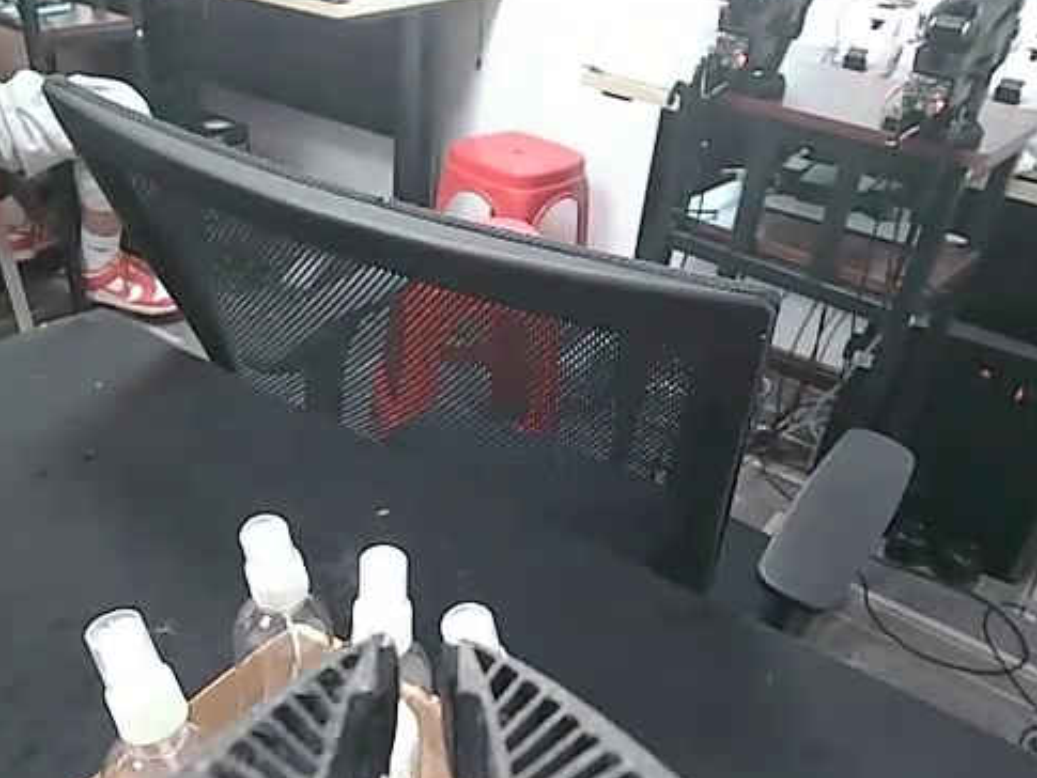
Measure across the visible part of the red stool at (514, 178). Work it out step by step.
Real size: about 28.4 cm
Edges: (446, 162), (587, 195)
Size in pixels = sqrt((587 - 446)^2 + (195 - 162)^2) = 145 px
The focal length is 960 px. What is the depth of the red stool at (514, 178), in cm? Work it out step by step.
Distance = focal length * real size / size in pixels = 960 * 28.4 / 145 = 188.0 cm
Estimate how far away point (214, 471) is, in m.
0.593
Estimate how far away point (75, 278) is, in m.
1.968
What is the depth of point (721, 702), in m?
0.469
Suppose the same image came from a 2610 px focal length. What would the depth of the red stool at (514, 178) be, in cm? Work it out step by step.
Distance = focal length * real size / size in pixels = 2610 * 28.4 / 145 = 511.2 cm
